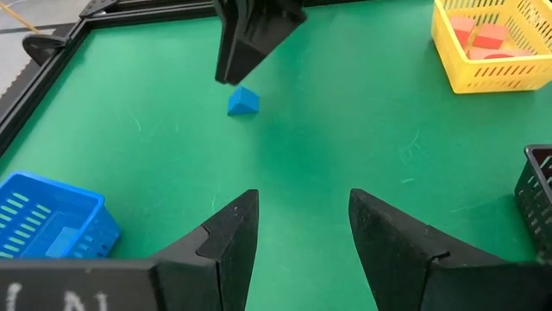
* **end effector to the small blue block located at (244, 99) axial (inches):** 10
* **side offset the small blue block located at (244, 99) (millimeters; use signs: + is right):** -53
